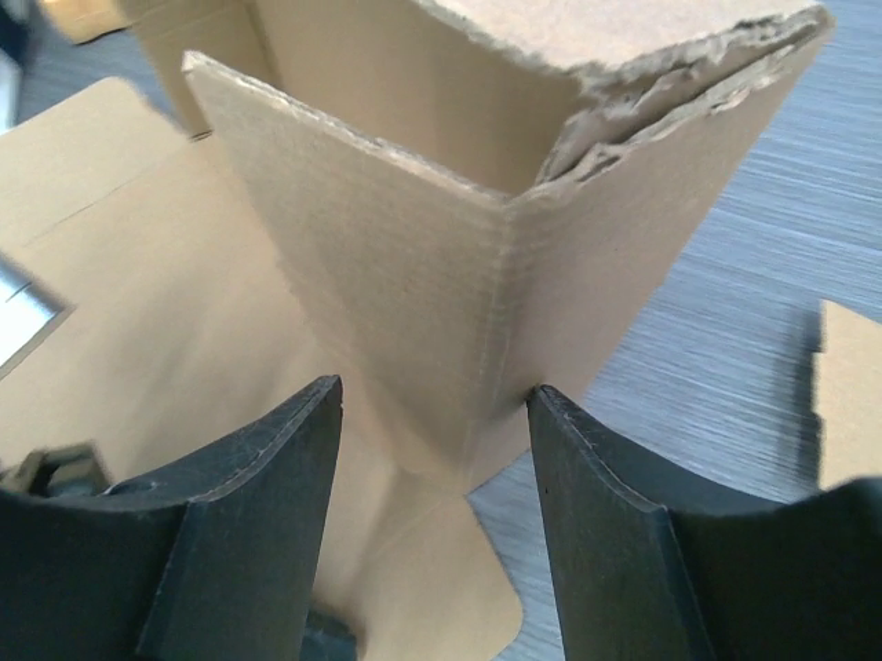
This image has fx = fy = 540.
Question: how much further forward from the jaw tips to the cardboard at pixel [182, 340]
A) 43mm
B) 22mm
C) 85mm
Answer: C) 85mm

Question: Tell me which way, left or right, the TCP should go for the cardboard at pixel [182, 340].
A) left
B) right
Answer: A) left

